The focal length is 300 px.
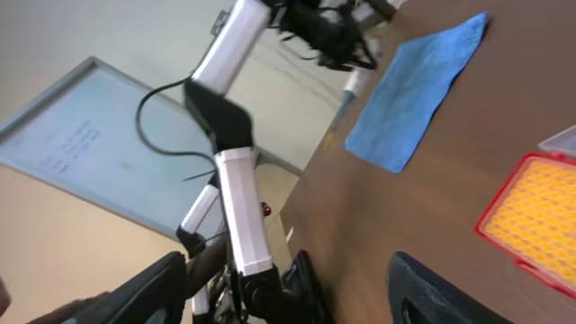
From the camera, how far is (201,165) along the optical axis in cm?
149.4

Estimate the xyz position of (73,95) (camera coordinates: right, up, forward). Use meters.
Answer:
(-0.967, 0.310, 1.327)

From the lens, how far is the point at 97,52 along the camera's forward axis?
4.992ft

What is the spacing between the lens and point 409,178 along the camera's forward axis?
1.587 ft

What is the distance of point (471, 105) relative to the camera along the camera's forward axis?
0.431 meters

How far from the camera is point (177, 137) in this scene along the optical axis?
1510mm

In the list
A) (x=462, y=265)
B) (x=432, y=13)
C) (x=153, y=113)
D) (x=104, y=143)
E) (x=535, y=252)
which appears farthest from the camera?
(x=153, y=113)

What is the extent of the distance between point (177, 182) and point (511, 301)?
132.2cm

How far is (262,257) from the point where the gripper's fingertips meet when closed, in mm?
388

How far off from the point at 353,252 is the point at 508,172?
11.20 inches

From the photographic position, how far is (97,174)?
1.208m

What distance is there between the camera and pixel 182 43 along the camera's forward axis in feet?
5.292

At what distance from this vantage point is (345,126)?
872 millimetres

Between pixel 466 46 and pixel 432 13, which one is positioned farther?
pixel 432 13

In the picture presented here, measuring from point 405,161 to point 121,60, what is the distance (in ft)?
5.254

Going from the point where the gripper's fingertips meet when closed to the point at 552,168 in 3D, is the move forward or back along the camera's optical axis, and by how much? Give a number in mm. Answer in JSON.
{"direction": "forward", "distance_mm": 127}

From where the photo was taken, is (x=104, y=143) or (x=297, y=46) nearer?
(x=104, y=143)

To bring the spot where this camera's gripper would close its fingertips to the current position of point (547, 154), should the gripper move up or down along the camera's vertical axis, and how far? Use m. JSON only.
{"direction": "up", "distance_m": 0.042}

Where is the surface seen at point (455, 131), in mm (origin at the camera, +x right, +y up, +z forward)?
(252, 48, 435)

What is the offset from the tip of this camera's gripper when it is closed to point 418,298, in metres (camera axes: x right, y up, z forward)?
(0.033, 0.001, -0.024)

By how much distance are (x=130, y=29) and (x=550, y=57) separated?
5.737ft

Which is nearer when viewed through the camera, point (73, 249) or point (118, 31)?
point (73, 249)

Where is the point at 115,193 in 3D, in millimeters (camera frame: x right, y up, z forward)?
(-702, -123, 1206)

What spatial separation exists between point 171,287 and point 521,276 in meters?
0.318

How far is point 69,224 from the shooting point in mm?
1223

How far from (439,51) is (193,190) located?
1.159 m

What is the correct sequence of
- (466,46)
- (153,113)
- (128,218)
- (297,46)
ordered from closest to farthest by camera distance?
(466,46)
(128,218)
(153,113)
(297,46)
